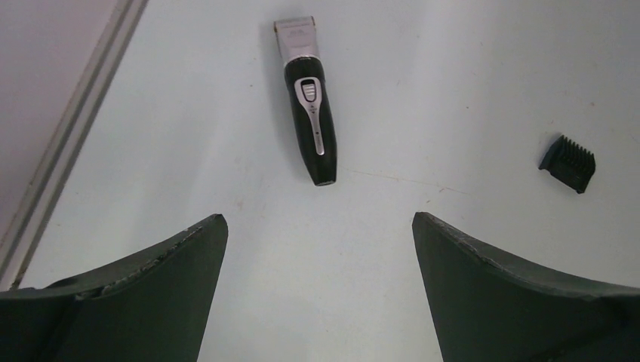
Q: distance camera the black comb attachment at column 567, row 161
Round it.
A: About 34 cm
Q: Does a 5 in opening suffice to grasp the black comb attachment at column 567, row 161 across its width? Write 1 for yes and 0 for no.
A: 1
